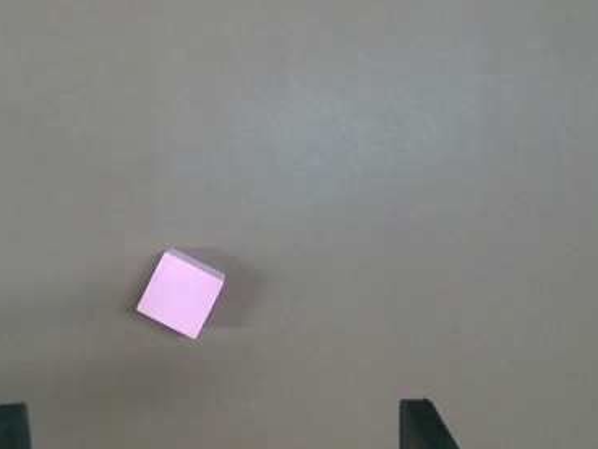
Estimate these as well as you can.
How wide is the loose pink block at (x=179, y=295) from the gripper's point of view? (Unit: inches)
2.5 inches
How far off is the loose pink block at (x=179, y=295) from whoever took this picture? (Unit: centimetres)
57.9 centimetres
